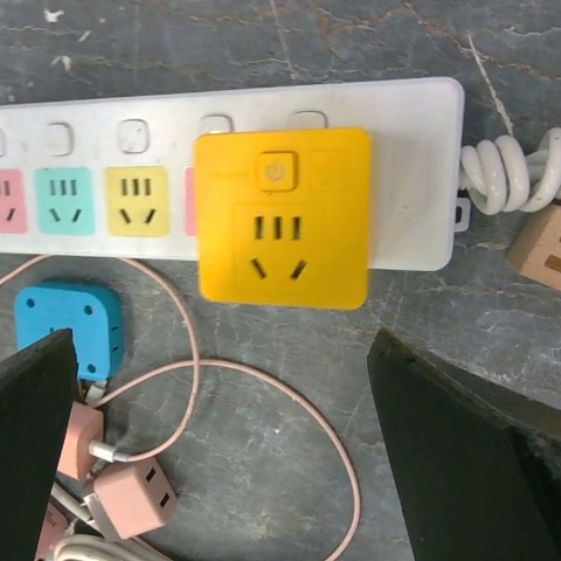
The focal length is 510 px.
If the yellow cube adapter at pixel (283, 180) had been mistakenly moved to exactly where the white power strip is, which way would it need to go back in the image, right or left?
right

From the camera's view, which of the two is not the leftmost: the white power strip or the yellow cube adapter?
the yellow cube adapter

